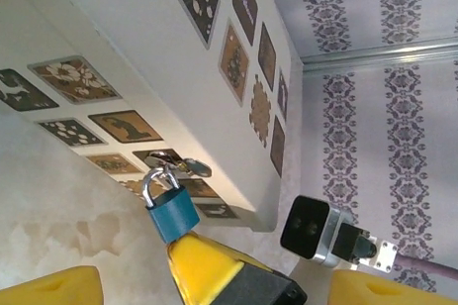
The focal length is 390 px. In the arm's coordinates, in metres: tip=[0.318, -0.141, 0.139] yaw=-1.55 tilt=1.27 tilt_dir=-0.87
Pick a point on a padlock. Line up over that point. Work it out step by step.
Padlock: pixel (172, 210)
Going straight down, the gripper lands: left of the image
Offset right in the image ≈ 0.102 m
Offset up in the image ≈ 0.021 m
Image right, in the arm's axes = (cos(yaw), sin(yaw)) = (cos(-1.55), sin(-1.55)) = (0.021, -1.000)
Image up, in the arm's axes = (-sin(yaw), cos(yaw)) = (1.000, 0.021)
Move = offset right · image right + offset up · image up = 0.102 · (0.021, -1.000) + 0.021 · (1.000, 0.021) = (0.023, -0.102) m
Target = tip + move = (0.318, -0.141) + (0.023, -0.102) = (0.341, -0.243) m
Distance to move = √(0.023² + (-0.102)²) = 0.105 m
Lined up before the move (within 0.02 m)? 0.105 ≥ 0.02, so no
